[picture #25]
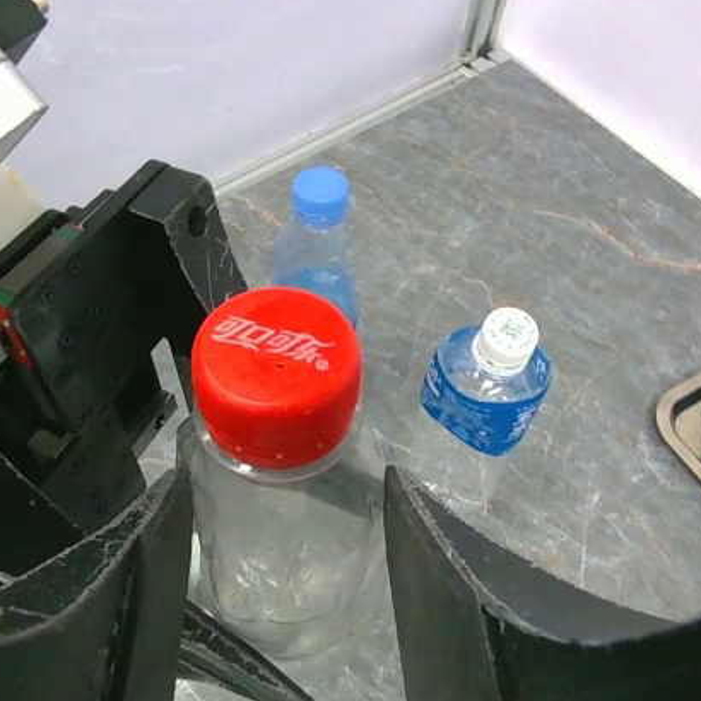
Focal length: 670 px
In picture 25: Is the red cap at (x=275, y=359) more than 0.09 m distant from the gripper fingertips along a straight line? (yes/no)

No

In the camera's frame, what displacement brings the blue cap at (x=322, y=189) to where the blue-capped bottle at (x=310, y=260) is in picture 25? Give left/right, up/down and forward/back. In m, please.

left: 0.006 / down: 0.034 / forward: 0.039

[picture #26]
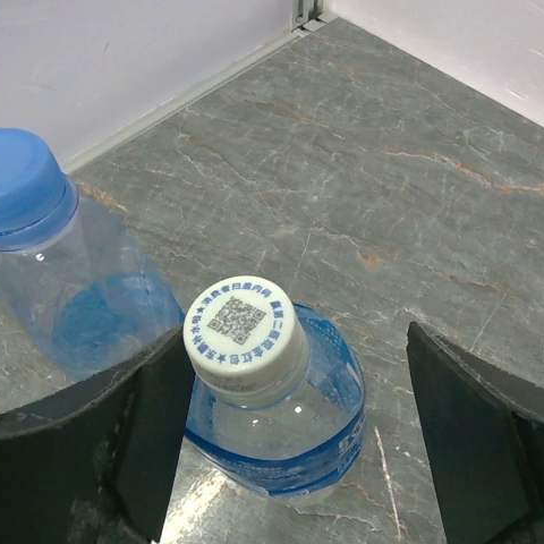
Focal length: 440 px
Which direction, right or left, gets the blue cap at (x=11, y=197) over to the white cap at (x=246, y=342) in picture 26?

right

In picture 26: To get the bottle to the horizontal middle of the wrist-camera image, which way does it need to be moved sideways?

right

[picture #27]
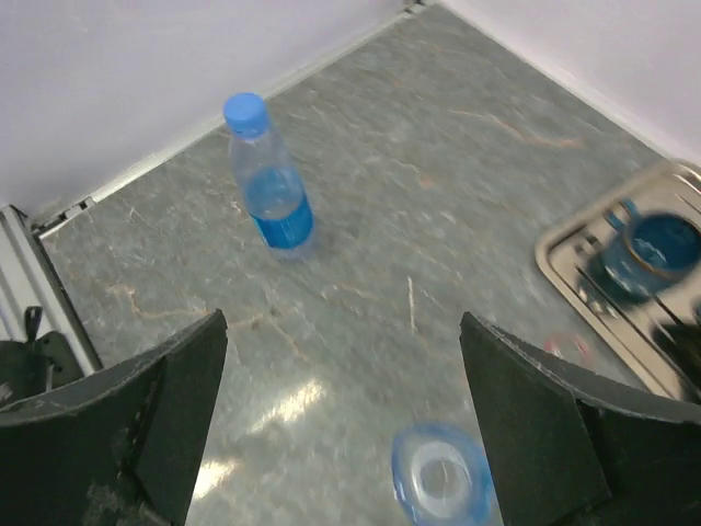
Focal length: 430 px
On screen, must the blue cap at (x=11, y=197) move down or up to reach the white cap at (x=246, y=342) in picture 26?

down

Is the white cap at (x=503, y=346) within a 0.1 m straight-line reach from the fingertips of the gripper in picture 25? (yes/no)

No

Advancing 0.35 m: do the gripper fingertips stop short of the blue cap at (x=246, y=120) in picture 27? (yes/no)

No

